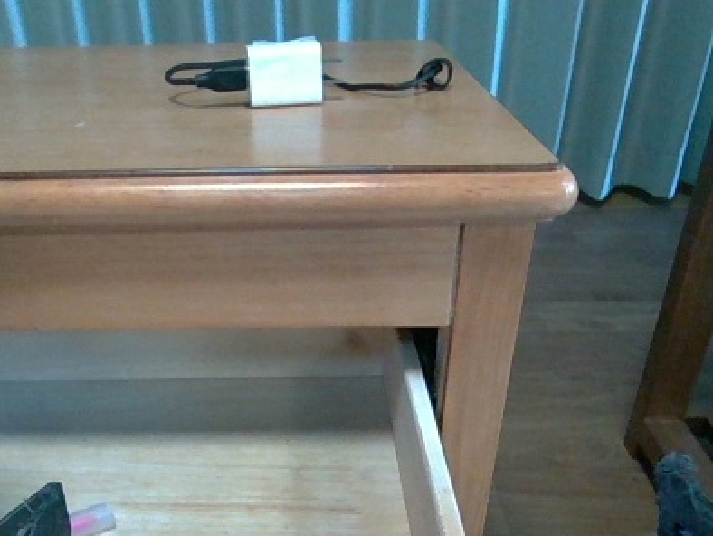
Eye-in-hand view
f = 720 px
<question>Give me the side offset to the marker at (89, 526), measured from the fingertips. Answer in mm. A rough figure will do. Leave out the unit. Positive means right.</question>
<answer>-124</answer>
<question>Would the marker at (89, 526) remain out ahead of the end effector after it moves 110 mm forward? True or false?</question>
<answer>true</answer>
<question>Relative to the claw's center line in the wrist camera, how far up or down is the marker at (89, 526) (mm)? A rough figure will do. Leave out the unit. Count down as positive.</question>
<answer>226</answer>
